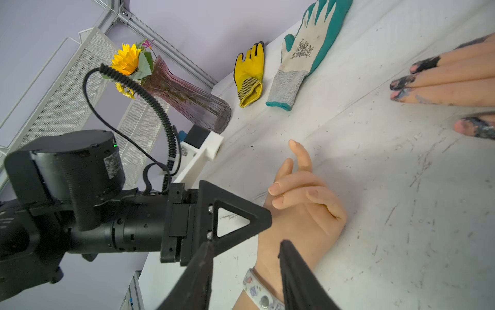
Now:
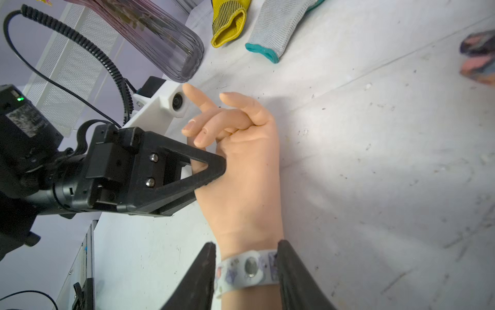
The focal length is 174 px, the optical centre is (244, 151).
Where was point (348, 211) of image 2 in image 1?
[356, 185]
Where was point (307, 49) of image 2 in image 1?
[309, 99]
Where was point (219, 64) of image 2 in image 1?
[245, 118]
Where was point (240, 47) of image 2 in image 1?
[260, 105]
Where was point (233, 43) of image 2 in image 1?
[254, 103]
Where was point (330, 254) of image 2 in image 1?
[351, 214]
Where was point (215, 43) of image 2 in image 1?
[242, 104]
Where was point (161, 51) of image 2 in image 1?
[202, 116]
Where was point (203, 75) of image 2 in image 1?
[233, 127]
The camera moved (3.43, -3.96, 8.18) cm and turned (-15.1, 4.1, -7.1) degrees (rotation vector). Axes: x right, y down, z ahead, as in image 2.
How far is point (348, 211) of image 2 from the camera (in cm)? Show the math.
Match in image 1: (356, 185)
Lens distortion: small
Corrected for the turn = (356, 185) rotated by (15.1, -4.1, 7.1) degrees = (335, 150)
Shift in y = 150 − 211 = -61 px
Pixels from centre = 150 − 151 = -1 px
Depth = (focal length × move down − pixels from centre × move ahead) ÷ shift = (174 × (-3.96) − (-1) × 8.18) ÷ (-61) = (-689.04 − (-8.18)) ÷ (-61) = -680.86 ÷ (-61) = 11.2 cm
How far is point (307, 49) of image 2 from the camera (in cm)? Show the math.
Match in image 1: (309, 99)
Lens distortion: small, but non-square pixels can throw off triangulation
Depth by eye ≈ 17.9 cm
